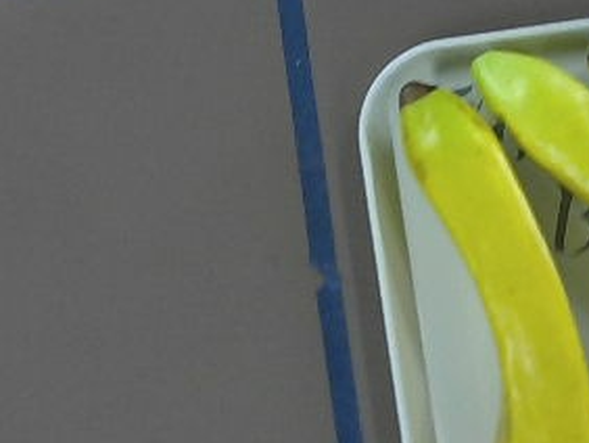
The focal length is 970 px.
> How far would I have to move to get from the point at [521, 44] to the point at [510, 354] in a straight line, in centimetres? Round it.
11 cm
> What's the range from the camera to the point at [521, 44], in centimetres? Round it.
35 cm
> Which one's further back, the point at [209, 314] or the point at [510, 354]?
the point at [209, 314]
